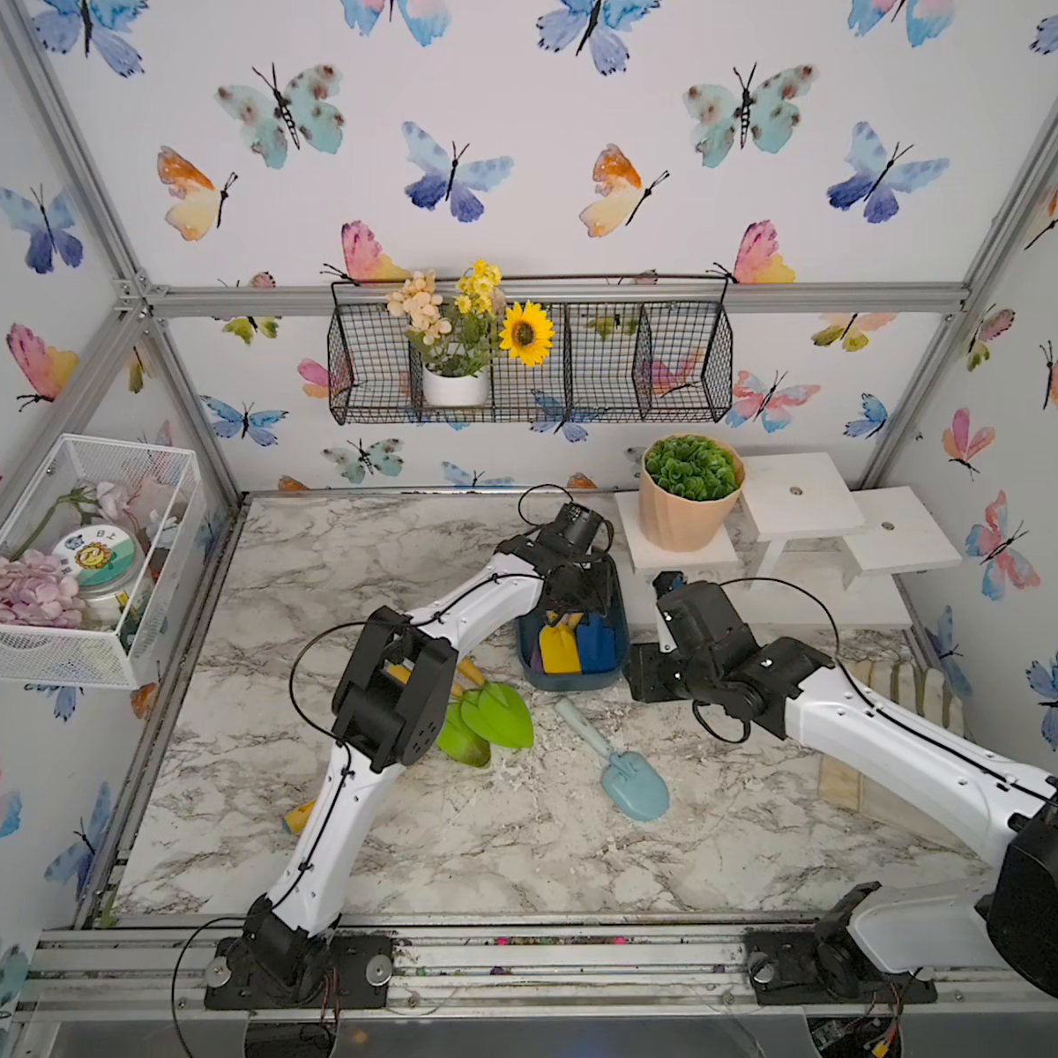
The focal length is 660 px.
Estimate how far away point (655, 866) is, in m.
0.83
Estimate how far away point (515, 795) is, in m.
0.89
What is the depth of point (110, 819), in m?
0.91
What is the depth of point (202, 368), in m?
1.06
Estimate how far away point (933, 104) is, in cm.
79.1
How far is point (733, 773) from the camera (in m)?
0.90
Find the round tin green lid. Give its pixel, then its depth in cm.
(106, 562), 66.4 cm
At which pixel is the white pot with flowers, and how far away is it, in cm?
(466, 323), 87.3 cm
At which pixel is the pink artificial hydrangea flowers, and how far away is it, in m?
(33, 587), 0.609 m
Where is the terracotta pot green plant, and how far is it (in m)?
(691, 483), 0.852 m
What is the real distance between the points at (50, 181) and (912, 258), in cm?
112.4
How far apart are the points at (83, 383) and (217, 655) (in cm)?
42.2
